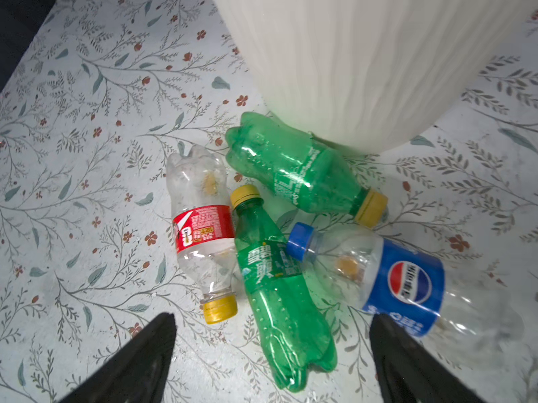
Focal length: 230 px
fingertip-to-slim green bottle at column 276, row 285 lateral offset - right: 4 mm
distance from fingertips to the fat green bottle at column 297, row 170 - 123 mm
the slim green bottle at column 276, row 285 distance along gripper axis - 60 mm
